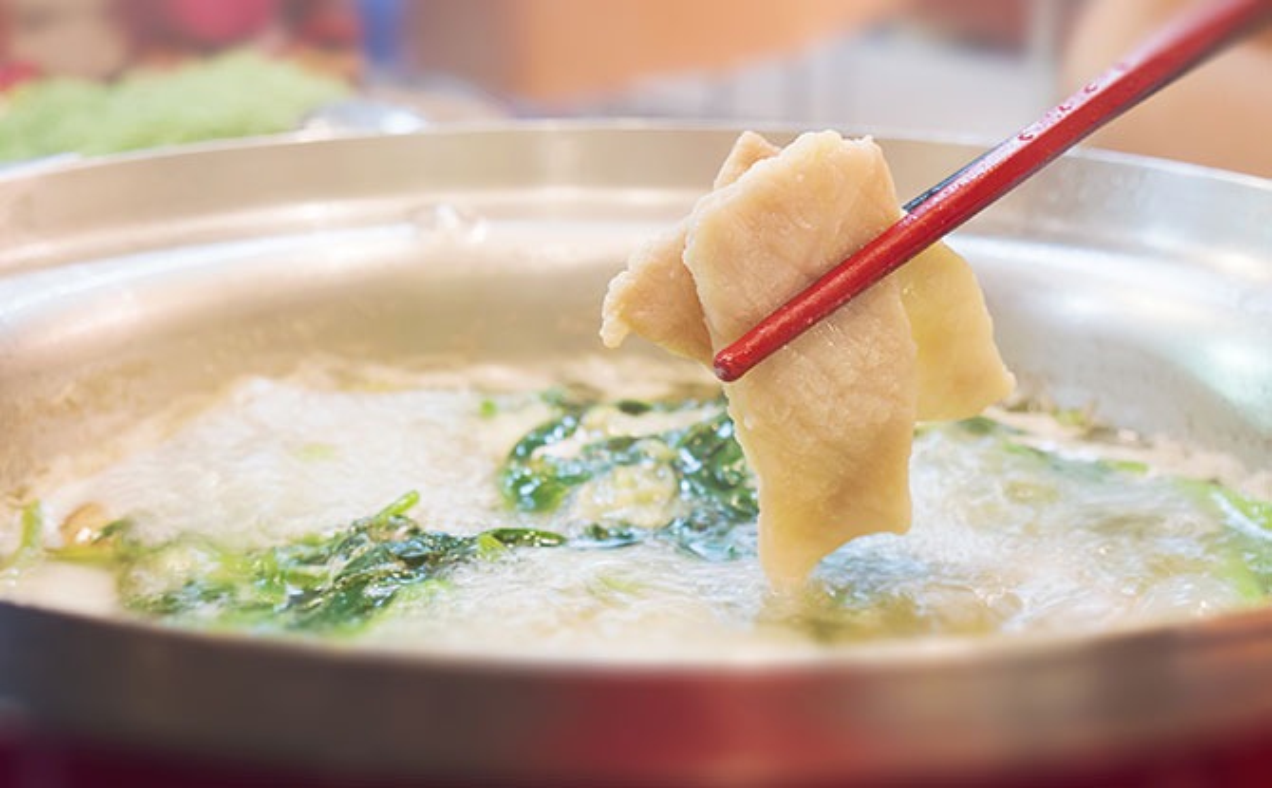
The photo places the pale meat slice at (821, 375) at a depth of 0.354 m.
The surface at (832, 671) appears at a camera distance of 0.255 m.
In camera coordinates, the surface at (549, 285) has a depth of 0.485 m.
